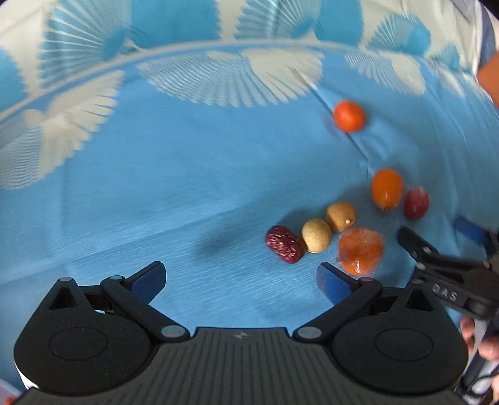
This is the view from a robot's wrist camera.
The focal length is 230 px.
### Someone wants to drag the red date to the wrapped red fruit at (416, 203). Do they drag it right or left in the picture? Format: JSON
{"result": "right"}

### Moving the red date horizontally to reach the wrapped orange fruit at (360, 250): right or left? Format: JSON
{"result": "right"}

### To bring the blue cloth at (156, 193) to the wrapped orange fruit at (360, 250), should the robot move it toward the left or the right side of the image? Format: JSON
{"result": "right"}

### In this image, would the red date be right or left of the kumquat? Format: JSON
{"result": "left"}

